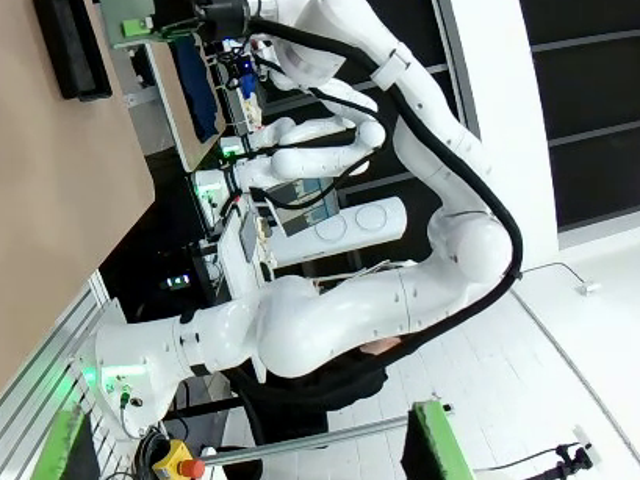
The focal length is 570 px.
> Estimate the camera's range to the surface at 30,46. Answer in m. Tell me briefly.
It's about 0.636 metres away.
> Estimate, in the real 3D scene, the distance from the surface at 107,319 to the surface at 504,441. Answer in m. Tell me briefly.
Straight line: 2.858 metres.
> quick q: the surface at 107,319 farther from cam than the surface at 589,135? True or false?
False
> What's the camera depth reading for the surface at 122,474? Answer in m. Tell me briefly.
Around 0.852 metres.
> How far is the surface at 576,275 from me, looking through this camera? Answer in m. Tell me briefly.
Estimated at 4.550 metres.
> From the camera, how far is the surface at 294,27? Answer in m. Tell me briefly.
Looks like 0.817 metres.
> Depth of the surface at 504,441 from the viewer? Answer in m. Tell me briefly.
3.141 metres from the camera.
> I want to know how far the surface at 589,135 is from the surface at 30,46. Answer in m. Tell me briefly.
5.262 metres or so.
